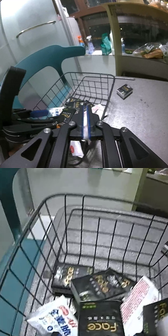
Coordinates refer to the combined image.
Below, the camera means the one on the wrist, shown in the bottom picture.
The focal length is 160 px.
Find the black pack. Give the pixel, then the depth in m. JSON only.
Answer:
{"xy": [102, 328], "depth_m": 0.131}

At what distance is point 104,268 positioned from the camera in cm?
25.7

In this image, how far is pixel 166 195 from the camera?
743 millimetres

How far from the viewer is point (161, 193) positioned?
744 millimetres

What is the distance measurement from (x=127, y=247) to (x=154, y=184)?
63.5cm

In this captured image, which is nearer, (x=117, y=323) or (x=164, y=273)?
(x=117, y=323)

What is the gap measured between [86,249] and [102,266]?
4.3 centimetres

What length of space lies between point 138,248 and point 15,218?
272 millimetres

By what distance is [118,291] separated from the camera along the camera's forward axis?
187 mm

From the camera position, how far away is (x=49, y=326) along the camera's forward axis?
0.140 meters

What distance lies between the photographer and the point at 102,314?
0.143 meters

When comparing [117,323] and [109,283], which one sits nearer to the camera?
[117,323]

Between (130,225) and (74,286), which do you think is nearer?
(74,286)

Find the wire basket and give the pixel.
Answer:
(56, 197)

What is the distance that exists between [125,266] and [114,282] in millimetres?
73

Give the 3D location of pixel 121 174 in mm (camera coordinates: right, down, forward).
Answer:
(176, -411, 747)

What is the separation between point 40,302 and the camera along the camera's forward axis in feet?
0.726

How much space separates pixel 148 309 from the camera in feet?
0.571

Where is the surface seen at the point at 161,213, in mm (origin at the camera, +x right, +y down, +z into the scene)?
(412, -234, 800)
